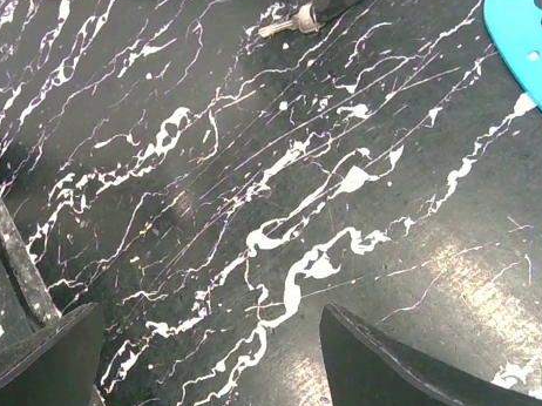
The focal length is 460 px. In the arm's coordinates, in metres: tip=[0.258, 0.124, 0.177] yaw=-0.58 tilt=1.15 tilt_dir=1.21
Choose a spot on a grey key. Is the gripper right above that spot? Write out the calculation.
Grey key: pixel (302, 21)
Spot straight below the gripper: (330, 340)
Error right in the image ≈ -0.005 m
Error up in the image ≈ 0.234 m
Image right, in the arm's axes = (cos(yaw), sin(yaw)) = (cos(-0.58), sin(-0.58)) = (0.836, -0.548)
Image up, in the arm's axes = (-sin(yaw), cos(yaw)) = (0.548, 0.836)
Move = error right · image right + error up · image up = -0.005 · (0.836, -0.548) + 0.234 · (0.548, 0.836) = (0.124, 0.198) m
Target = tip + move = (0.258, 0.124) + (0.124, 0.198) = (0.382, 0.322) m
Length of the move = √(0.124² + 0.198²) = 0.234 m
Lined up (within 0.02 m)? 0.234 ≥ 0.02, so no
